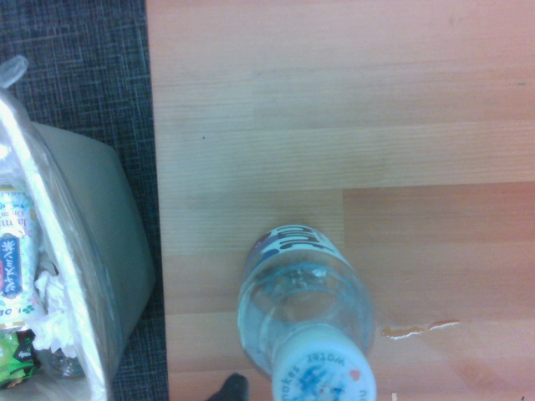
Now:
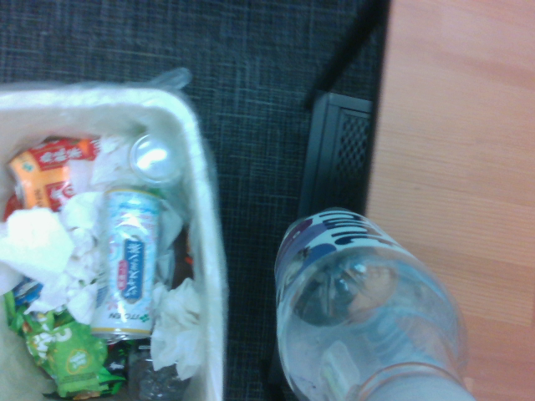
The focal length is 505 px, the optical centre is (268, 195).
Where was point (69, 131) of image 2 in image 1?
out of view
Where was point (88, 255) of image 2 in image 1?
out of view
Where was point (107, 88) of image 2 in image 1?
out of view
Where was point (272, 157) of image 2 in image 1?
hidden
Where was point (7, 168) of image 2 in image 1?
out of view
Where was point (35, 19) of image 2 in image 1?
out of view
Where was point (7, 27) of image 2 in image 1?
out of view
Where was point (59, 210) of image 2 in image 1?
out of view
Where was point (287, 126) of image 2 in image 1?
hidden
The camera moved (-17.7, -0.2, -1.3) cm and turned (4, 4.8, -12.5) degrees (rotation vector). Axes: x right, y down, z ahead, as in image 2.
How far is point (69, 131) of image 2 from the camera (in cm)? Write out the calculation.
Same point in image 1: out of view, so can't triangulate
Estimated depth ≈ 50.5 cm
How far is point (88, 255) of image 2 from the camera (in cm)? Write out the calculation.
Same point in image 1: out of view, so can't triangulate
Estimated depth ≈ 50.4 cm
